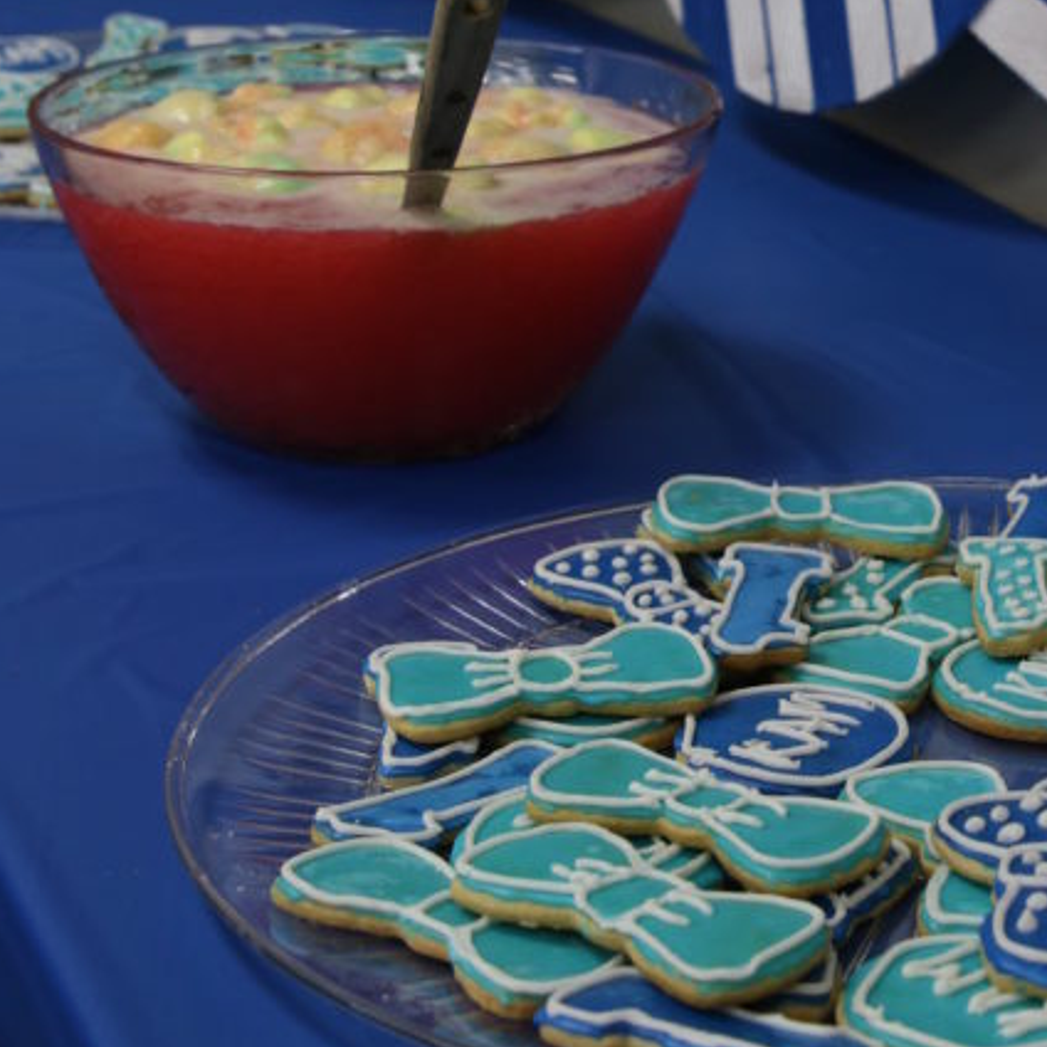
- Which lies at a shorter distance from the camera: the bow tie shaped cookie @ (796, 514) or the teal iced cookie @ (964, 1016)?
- The teal iced cookie
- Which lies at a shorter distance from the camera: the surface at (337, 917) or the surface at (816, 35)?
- The surface at (337, 917)
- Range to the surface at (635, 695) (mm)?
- About 1134mm
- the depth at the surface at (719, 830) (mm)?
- About 1060mm
